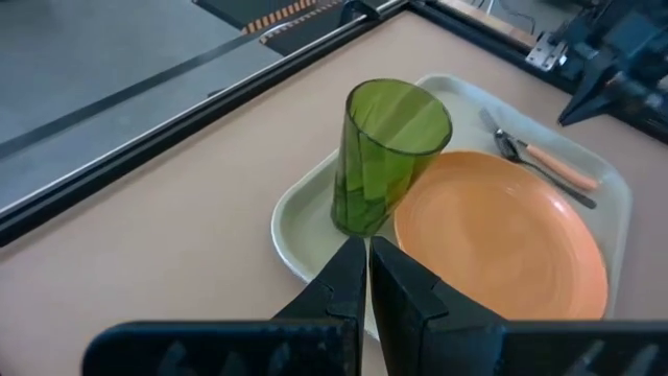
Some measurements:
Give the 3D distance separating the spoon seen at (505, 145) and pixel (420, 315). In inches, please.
Close to 23.4 in.
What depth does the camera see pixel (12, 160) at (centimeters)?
Looks like 152.0 cm.
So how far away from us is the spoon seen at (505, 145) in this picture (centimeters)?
Somewhere near 57.8 cm.
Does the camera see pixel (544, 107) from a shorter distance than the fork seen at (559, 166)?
No
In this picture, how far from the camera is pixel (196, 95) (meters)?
Looks like 1.930 m.
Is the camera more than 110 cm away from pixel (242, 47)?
Yes
